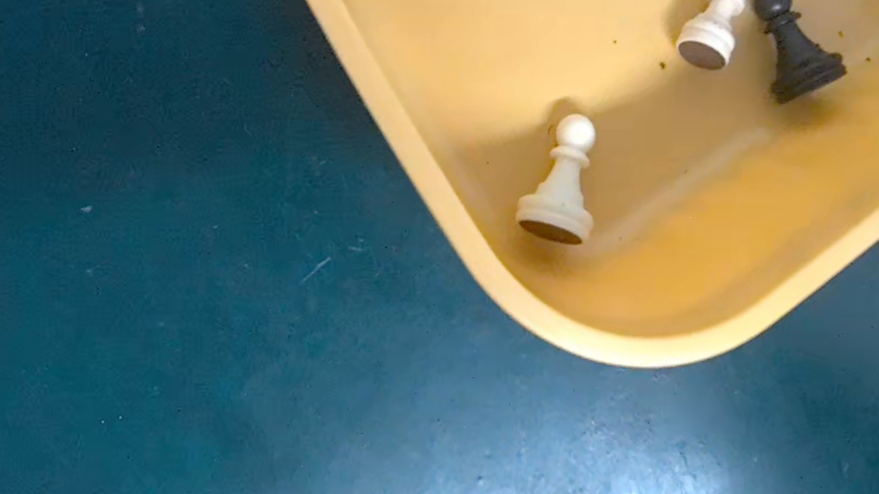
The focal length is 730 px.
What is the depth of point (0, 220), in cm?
18.4
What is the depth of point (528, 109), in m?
0.21
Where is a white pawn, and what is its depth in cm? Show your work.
Pixel: (549, 212)
Edges: (553, 240), (558, 123)
Apparent span = √((558 − 553)² + (240 − 123)²) = 117 px
Real span ≈ 3.2 cm
Distance from the camera = focal length × real span ÷ apparent span = 730 × 3.2 ÷ 117 = 20.0 cm
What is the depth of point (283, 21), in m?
0.20
